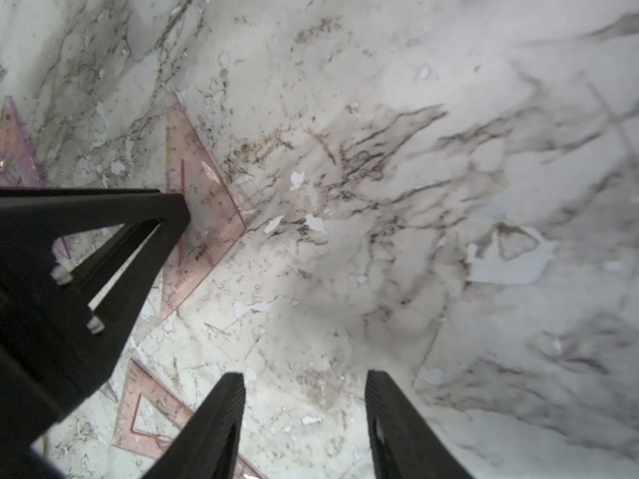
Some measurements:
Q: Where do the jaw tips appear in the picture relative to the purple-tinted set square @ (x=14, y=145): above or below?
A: In the picture, the jaw tips are below the purple-tinted set square @ (x=14, y=145).
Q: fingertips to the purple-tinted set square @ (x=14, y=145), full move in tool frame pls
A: Shift 216 mm to the left, 56 mm up and 145 mm forward.
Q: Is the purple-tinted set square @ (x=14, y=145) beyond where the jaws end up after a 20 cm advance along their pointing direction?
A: no
